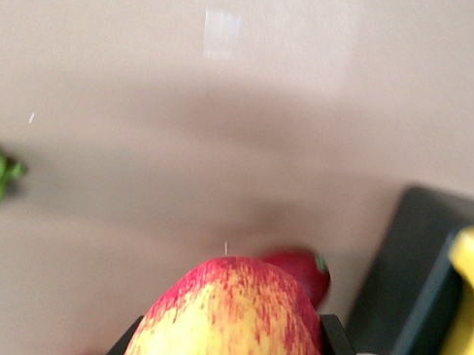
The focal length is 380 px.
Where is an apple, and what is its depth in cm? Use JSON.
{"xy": [225, 343], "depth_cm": 10.1}
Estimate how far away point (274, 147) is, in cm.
28.6
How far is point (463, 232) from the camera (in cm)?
22.3
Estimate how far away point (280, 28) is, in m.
0.258
